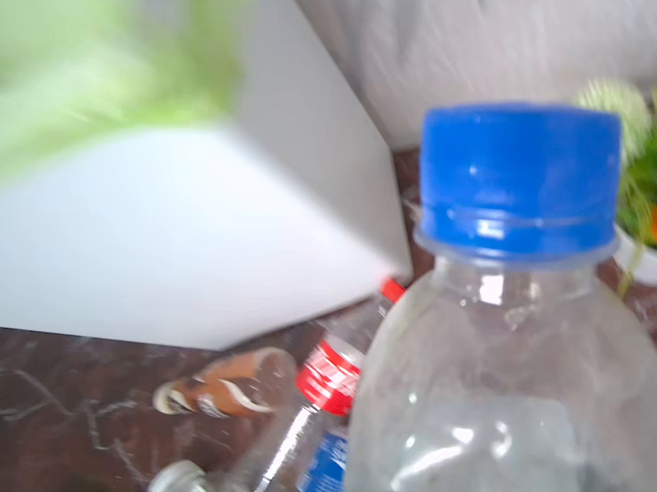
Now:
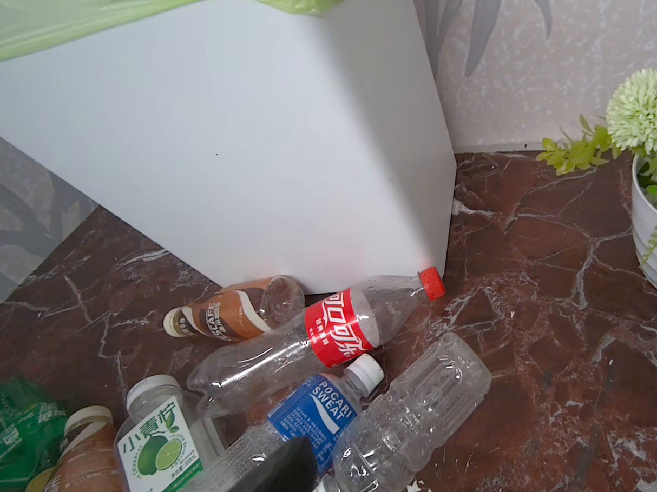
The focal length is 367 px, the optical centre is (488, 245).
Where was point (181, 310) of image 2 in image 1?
[169, 393]
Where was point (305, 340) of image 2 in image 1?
[309, 405]
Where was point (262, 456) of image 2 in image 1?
out of view
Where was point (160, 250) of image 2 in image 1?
hidden
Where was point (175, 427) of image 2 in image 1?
out of view
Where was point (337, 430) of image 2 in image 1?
hidden
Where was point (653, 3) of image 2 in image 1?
out of view
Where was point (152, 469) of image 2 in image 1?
out of view
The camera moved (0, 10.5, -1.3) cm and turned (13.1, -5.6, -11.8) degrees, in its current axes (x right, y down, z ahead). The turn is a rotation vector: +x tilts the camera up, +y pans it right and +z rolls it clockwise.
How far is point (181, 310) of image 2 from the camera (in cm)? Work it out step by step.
Match in image 1: (169, 393)
Lens distortion: small, but non-square pixels can throw off triangulation
Estimated depth ≈ 41.2 cm
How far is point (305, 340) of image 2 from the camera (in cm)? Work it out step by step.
Match in image 1: (309, 405)
Lens distortion: small, but non-square pixels can throw off triangulation
Estimated depth ≈ 33.6 cm
